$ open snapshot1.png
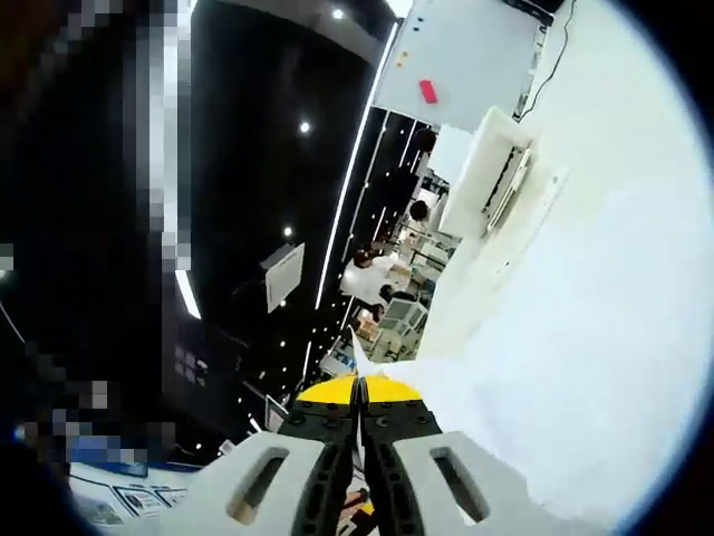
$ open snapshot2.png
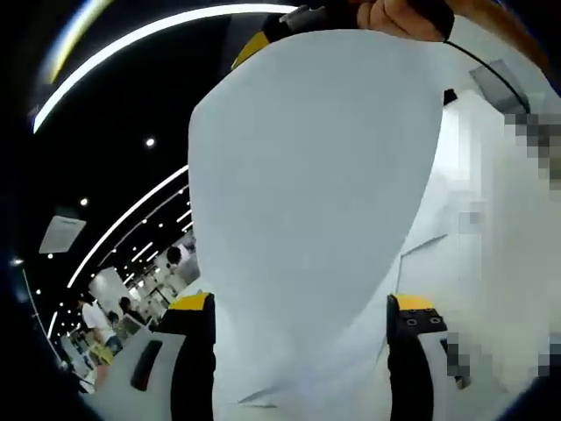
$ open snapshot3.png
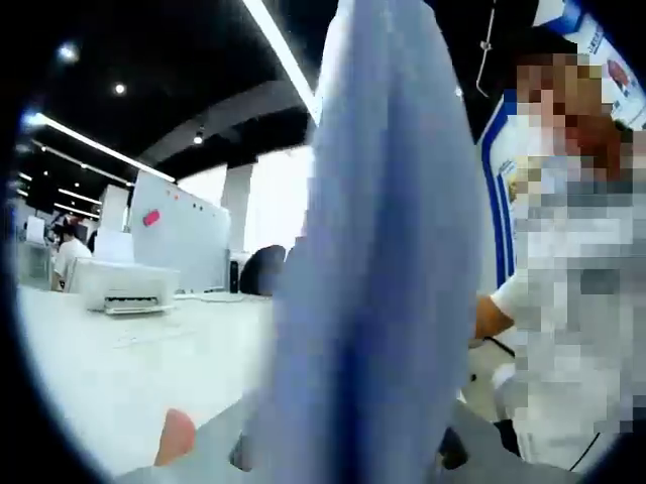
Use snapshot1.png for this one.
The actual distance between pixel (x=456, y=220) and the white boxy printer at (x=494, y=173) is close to 191 millimetres.
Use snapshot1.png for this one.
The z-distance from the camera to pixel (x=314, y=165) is 3230 millimetres.
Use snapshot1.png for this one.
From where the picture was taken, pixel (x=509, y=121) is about 437 millimetres away.
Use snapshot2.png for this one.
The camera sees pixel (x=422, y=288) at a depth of 102 millimetres.
